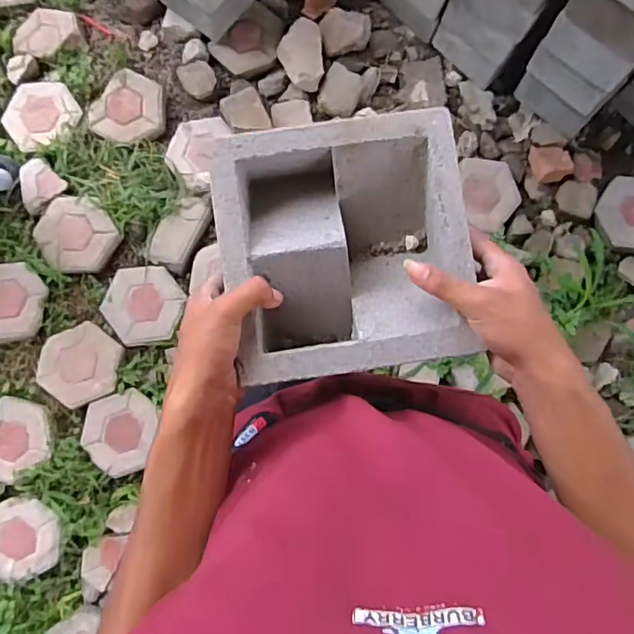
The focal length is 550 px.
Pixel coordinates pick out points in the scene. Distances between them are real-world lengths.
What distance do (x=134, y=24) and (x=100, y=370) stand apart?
988 millimetres

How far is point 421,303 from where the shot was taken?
45.6cm

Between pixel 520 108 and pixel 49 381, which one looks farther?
pixel 520 108

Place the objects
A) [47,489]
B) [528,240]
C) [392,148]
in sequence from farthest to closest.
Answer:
[528,240] > [47,489] > [392,148]

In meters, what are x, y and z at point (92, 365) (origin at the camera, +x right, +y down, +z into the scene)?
(-0.578, 0.125, 1.420)

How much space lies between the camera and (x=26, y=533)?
4.451 feet

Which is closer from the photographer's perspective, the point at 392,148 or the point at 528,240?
the point at 392,148

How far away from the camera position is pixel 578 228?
1.513 meters

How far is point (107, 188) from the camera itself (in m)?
1.507

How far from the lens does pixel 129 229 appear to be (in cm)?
149.8

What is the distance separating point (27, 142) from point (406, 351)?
1.471m

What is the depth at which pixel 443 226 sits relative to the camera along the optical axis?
442mm

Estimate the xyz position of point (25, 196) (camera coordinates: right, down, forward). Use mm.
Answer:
(-793, -328, 1503)

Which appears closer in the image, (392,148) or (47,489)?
(392,148)

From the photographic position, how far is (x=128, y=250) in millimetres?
1506

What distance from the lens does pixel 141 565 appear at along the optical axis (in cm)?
39.2

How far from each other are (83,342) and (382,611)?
1366 millimetres

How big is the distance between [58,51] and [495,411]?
5.324ft

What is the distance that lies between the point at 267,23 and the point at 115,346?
975 millimetres

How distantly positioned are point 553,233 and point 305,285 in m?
1.233

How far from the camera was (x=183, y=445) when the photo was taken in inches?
15.85

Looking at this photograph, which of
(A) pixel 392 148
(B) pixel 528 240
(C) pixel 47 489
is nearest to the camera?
(A) pixel 392 148

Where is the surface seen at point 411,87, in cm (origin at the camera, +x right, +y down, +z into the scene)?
(27.7, -66.8, 160.8)
